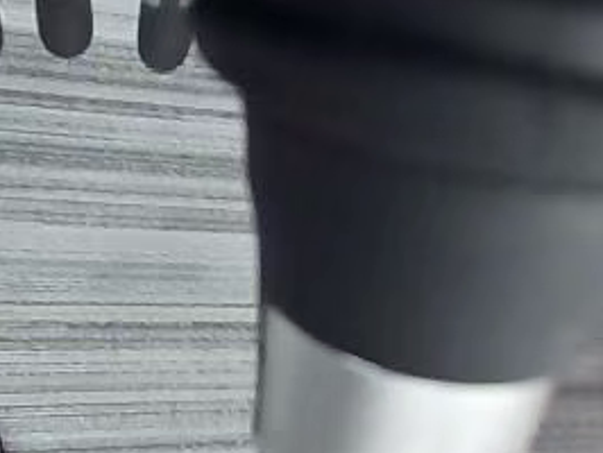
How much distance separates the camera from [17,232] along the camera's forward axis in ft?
1.86

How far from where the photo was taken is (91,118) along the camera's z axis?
616mm

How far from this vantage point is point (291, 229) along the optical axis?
6.5 centimetres

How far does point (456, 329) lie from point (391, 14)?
29 millimetres

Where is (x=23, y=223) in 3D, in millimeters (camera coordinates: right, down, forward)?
(-244, -2, 571)

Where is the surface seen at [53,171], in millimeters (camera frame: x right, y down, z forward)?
(-225, -50, 591)

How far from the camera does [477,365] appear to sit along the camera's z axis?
0.227 feet

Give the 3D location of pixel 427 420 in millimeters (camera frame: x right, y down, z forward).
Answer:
(11, 18, 71)

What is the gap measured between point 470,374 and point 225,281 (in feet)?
1.95

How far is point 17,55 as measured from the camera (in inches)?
23.29

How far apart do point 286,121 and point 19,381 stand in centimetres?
56.0

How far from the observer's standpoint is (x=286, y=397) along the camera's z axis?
7.3 centimetres

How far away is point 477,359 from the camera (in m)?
0.07

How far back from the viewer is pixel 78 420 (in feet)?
1.87

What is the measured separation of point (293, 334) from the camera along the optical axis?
0.07 m

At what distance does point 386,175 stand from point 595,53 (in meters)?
0.02
